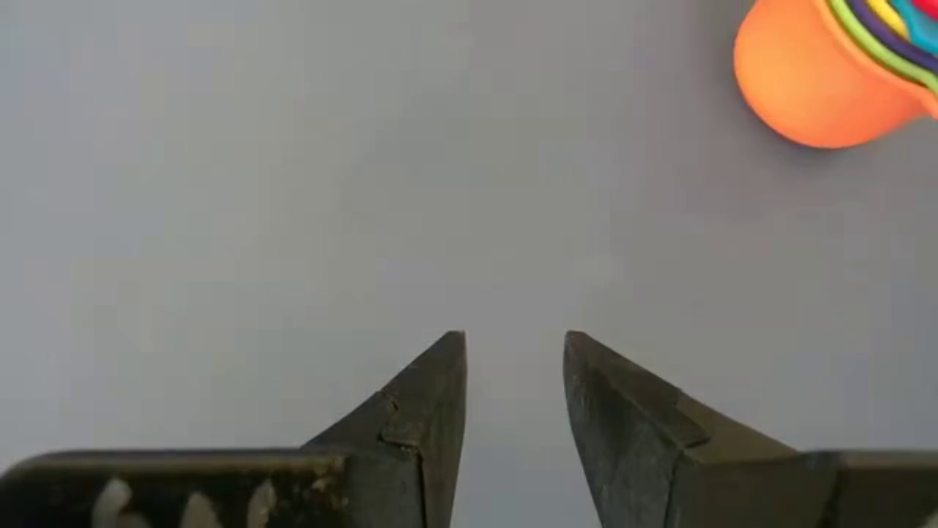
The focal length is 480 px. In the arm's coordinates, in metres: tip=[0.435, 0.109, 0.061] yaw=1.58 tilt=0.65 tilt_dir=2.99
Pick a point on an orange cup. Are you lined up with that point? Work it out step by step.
Orange cup: at (822, 93)
Where the gripper would land if lowered straight down: (482, 372)
Error right in the picture: about 0.124 m
Error up in the picture: about 0.099 m
Picture right, in the arm's axes = (cos(yaw), sin(yaw)) = (cos(1.58), sin(1.58)) = (-0.009, 1.000)
Picture up, in the arm's axes = (-sin(yaw), cos(yaw)) = (-1.000, -0.009)
Move = error right * picture right + error up * picture up = 0.124 * (-0.009, 1.000) + 0.099 * (-1.000, -0.009) = (-0.100, 0.123) m
Goal = tip + move = (0.435, 0.109) + (-0.100, 0.123) = (0.335, 0.232) m
Length of the move = sqrt((-0.100)^2 + 0.123^2) = 0.159 m
Lined up (within 0.02 m)? 0.159 >= 0.02, so no
